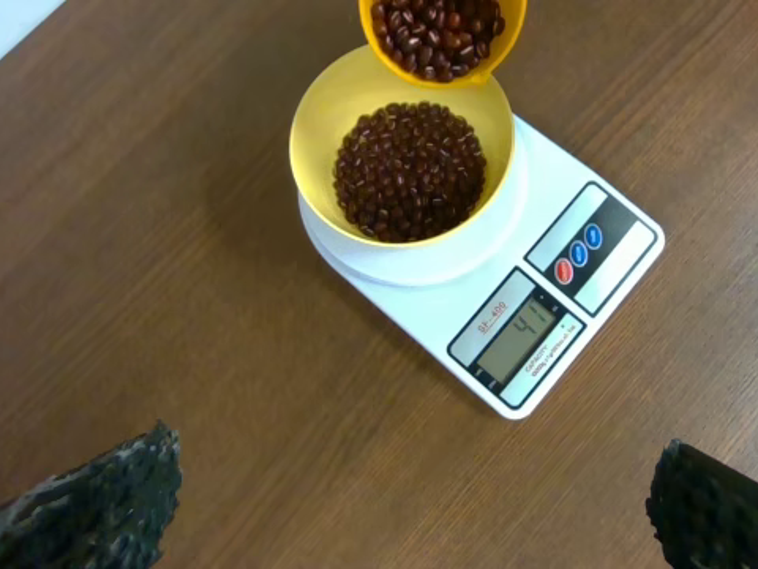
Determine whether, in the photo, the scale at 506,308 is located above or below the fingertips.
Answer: above
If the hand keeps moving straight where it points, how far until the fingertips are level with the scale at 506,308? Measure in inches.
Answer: 7.9 in
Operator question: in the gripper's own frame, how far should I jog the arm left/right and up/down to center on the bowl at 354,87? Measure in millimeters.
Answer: left by 41 mm, up by 44 mm
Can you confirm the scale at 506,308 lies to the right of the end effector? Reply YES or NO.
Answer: YES
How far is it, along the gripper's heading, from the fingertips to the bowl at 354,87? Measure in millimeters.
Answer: 249 mm
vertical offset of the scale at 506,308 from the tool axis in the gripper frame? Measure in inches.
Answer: down by 3.0 in
